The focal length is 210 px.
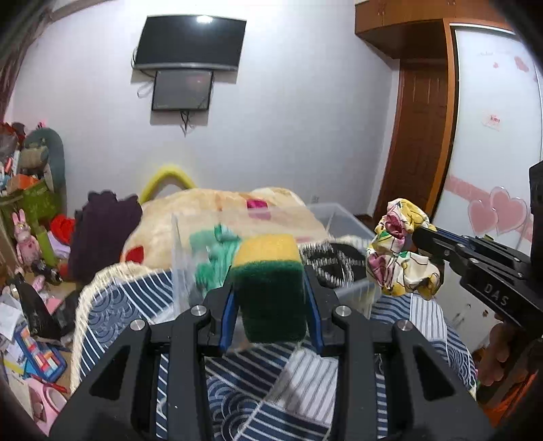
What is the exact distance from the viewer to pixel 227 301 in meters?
0.085

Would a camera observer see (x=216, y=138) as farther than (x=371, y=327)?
Yes

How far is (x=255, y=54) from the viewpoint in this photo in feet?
3.854

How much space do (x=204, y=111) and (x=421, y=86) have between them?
6.849ft

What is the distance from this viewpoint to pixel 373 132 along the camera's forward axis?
1881 mm

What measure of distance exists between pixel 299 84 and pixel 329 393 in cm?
177.4

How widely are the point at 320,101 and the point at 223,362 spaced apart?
1831 mm

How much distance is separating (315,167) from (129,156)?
152.2 cm

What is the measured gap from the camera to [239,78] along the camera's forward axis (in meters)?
1.226

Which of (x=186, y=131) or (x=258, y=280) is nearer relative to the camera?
(x=258, y=280)

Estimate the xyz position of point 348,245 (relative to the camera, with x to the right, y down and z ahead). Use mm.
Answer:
(99, 33, 256)

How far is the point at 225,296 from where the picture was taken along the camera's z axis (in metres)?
0.086

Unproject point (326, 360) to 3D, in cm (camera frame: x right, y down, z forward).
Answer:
(5.8, 14.9, 17.9)

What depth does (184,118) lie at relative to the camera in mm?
1216

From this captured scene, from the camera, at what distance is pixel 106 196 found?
636 millimetres

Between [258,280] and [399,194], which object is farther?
[399,194]

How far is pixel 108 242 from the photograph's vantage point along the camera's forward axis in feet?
1.651

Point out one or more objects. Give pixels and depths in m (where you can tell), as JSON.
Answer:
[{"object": "clear plastic bin", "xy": [343, 220]}, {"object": "beige blanket", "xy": [220, 213], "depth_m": 0.264}]
